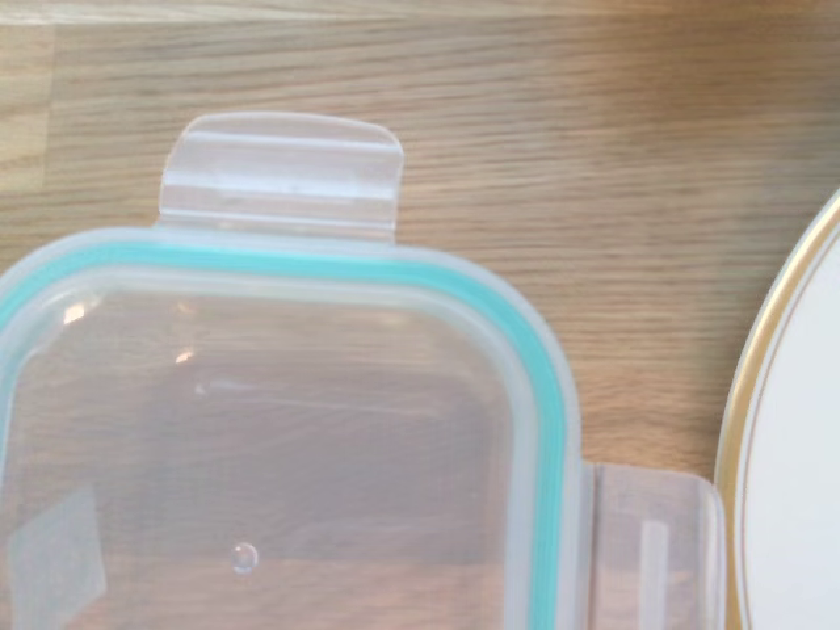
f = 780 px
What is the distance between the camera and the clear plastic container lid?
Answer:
21.3 centimeters.
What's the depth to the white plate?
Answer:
19.4 centimeters.
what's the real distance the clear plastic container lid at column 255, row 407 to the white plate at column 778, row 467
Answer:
13.4 centimeters.
